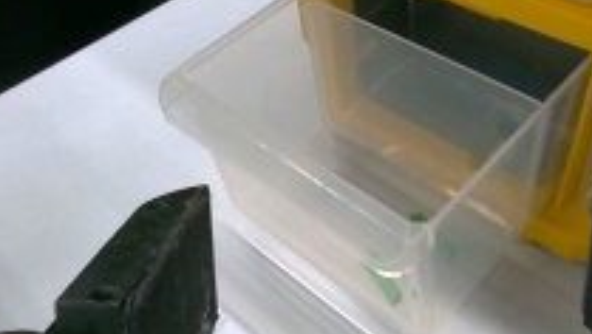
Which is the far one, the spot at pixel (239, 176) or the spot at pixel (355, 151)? The farther one is the spot at pixel (355, 151).
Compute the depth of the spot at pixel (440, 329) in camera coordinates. The camera is 10.0 inches from the spot at pixel (440, 329).
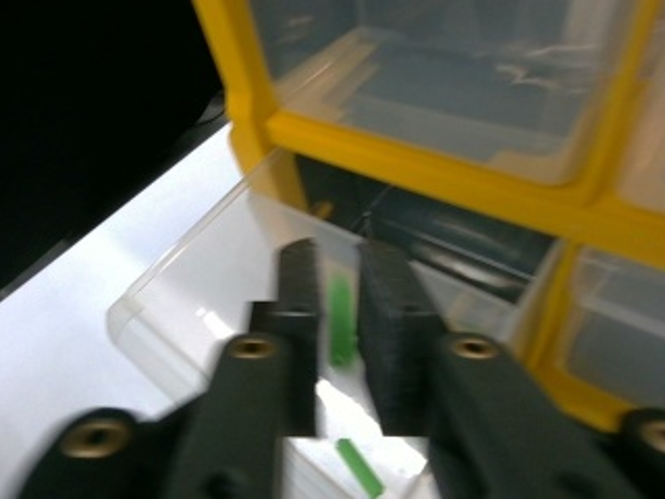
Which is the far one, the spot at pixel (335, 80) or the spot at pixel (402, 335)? The farther one is the spot at pixel (335, 80).
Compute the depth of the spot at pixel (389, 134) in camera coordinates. The camera is 6.2 inches from the spot at pixel (389, 134).
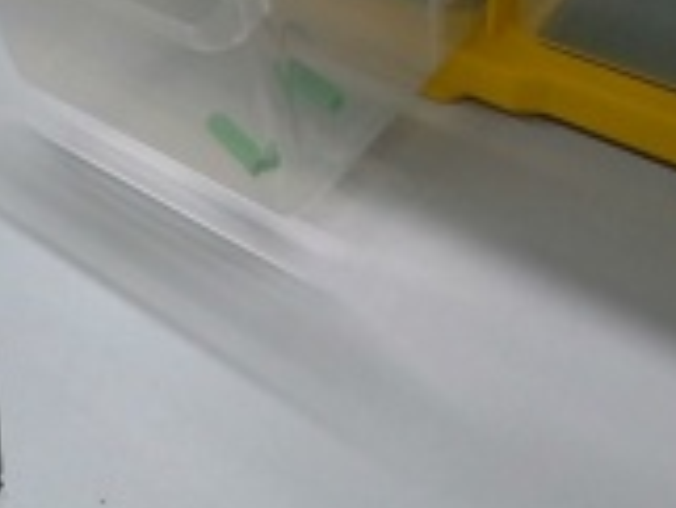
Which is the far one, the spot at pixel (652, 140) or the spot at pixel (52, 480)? The farther one is the spot at pixel (652, 140).
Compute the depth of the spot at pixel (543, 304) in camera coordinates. The camera is 9.6 inches from the spot at pixel (543, 304).
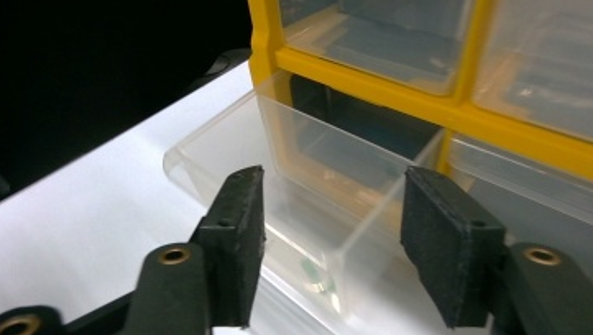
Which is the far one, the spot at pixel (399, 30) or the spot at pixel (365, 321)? The farther one is the spot at pixel (365, 321).
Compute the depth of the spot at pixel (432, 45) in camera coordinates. The camera is 6.5 inches from the spot at pixel (432, 45).
